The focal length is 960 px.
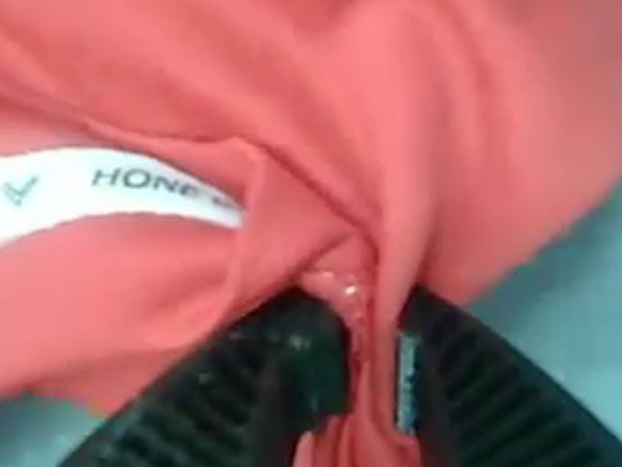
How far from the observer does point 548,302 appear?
0.523 feet

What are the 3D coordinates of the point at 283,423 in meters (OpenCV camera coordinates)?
(-0.003, 0.022, 0.113)

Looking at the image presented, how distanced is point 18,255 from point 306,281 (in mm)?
42

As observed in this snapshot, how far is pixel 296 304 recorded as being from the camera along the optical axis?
130 millimetres

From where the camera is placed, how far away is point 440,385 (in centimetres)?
11.3

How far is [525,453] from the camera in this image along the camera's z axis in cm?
9.9

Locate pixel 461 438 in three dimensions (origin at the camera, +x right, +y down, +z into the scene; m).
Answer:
(0.016, 0.022, 0.104)

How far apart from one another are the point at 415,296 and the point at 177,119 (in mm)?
42

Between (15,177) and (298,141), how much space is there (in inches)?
1.60

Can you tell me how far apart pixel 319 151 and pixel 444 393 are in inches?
1.56

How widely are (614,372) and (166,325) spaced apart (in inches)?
3.01

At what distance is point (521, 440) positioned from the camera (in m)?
0.101

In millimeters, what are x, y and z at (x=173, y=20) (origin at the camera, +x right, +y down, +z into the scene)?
(-19, -30, 136)

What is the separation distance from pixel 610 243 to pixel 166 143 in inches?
2.85

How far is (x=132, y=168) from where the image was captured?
0.140 meters

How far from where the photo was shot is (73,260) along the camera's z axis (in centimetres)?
14.0

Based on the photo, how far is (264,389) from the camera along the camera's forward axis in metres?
0.112

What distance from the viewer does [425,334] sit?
0.123m
